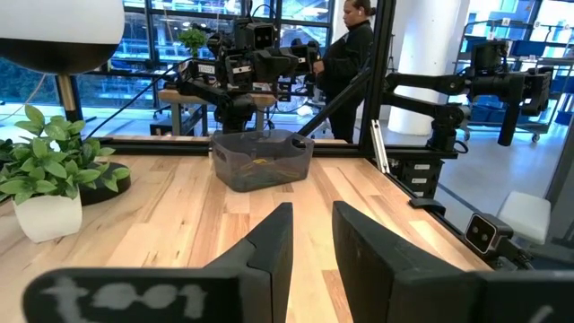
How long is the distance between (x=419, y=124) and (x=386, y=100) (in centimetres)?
307.6

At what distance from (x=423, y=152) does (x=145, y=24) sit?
3651mm

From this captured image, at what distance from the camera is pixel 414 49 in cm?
344.8

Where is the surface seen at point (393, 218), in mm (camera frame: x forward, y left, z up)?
(503, -180, -93)

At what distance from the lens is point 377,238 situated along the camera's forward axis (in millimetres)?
75

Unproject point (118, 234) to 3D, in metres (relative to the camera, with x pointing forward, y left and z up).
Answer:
(0.413, 0.244, -0.100)

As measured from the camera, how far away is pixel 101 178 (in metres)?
0.40

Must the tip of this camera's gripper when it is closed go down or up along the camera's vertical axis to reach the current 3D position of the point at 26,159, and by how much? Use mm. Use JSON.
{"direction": "up", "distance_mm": 25}

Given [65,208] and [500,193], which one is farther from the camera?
[500,193]

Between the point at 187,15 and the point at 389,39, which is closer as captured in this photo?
the point at 389,39

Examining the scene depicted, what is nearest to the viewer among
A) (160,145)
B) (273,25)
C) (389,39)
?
(273,25)

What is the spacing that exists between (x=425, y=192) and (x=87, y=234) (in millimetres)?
842

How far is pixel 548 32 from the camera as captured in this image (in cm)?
367.2

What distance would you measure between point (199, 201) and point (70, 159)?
206 millimetres

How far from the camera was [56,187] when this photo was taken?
33.4 centimetres

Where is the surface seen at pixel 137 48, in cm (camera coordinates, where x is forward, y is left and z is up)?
(346.1, 181.9, 140.0)

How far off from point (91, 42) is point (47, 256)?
11.63 inches

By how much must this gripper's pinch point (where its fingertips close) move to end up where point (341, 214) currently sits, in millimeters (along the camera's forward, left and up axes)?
(-17, -6, 3)

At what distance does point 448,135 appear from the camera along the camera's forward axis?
0.83m

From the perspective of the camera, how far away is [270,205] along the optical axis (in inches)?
20.46

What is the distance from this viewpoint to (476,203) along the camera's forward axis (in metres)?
2.45

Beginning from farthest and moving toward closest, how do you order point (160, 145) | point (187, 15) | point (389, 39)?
point (187, 15)
point (160, 145)
point (389, 39)

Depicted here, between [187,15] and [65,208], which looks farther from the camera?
[187,15]

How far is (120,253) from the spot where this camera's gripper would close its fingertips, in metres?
0.36

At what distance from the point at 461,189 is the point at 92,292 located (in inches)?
123.22

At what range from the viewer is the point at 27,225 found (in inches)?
14.28

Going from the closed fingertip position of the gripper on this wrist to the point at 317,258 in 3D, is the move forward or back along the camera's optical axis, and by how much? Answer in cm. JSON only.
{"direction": "forward", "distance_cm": 28.0}
